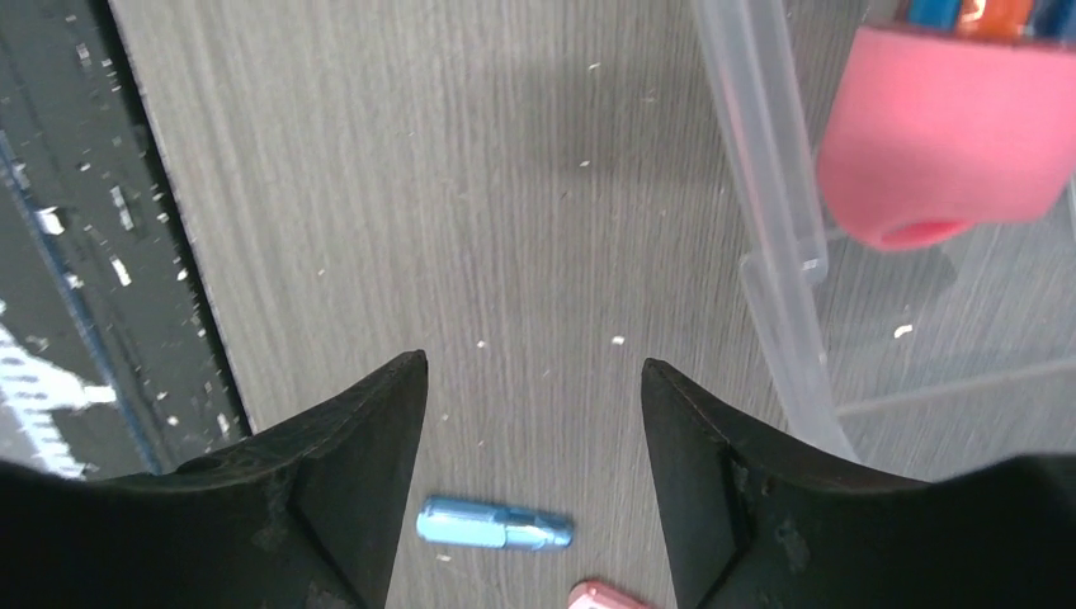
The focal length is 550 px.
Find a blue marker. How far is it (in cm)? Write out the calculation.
Location: (461, 523)
Opposite edges: (418, 518), (572, 533)
Apparent size = sqrt((572 - 418)**2 + (533 - 518)**2) = 155 px
True size ~ 8.4 cm
Distance = focal length * true size / apparent size = 550 * 8.4 / 155 = 29.8 cm
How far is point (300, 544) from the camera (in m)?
0.073
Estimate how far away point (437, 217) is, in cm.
22.6
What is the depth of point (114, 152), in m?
0.224
